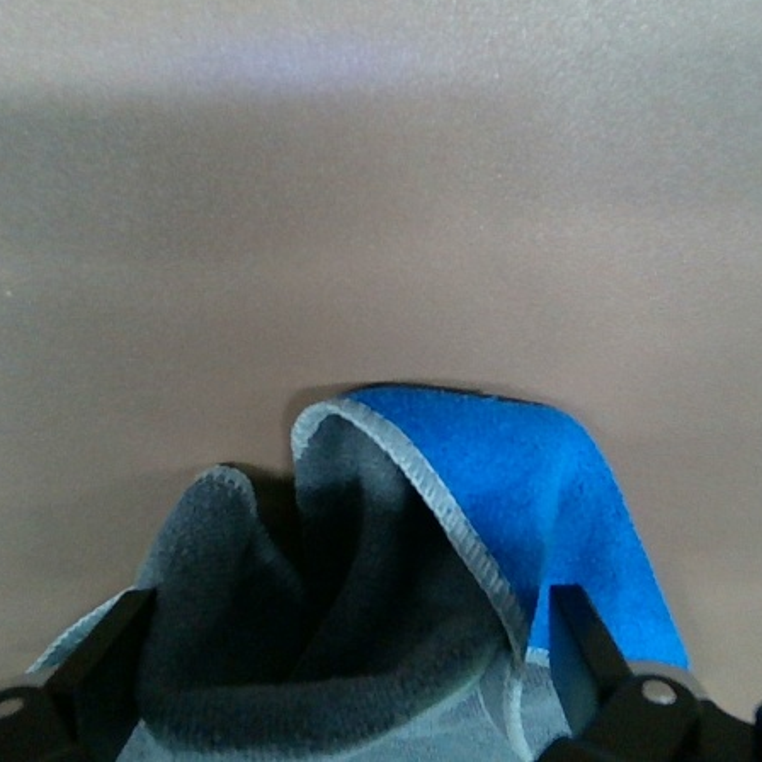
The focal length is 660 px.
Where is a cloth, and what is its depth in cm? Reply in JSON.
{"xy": [395, 643], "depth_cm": 14.0}
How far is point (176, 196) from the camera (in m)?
0.140
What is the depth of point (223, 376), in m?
0.158
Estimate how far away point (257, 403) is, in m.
0.162
